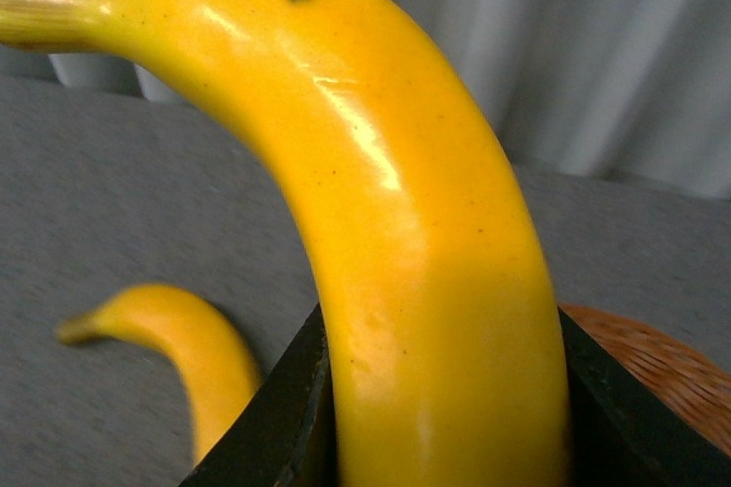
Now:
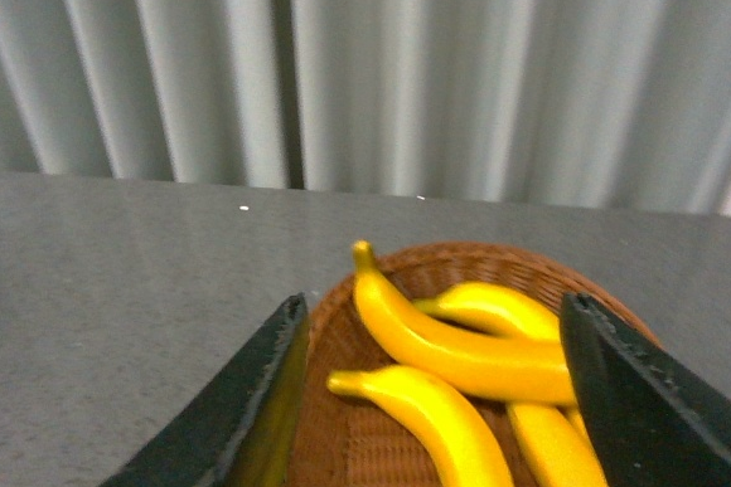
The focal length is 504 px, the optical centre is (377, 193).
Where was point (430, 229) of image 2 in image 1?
hidden
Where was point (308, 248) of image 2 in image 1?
hidden
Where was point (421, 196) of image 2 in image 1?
hidden
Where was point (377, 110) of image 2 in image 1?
[437, 28]
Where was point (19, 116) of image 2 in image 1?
out of view
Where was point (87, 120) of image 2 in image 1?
out of view
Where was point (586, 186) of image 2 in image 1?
[713, 168]
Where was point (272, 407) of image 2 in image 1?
on the gripper
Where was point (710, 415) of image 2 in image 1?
on the gripper
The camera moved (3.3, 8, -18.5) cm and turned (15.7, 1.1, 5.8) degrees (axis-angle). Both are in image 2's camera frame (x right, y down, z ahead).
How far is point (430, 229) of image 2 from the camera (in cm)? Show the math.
Same point in image 1: hidden, so can't triangulate
Depth ≈ 57.1 cm
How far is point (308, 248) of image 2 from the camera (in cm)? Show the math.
Same point in image 1: hidden, so can't triangulate
Depth ≈ 53.6 cm
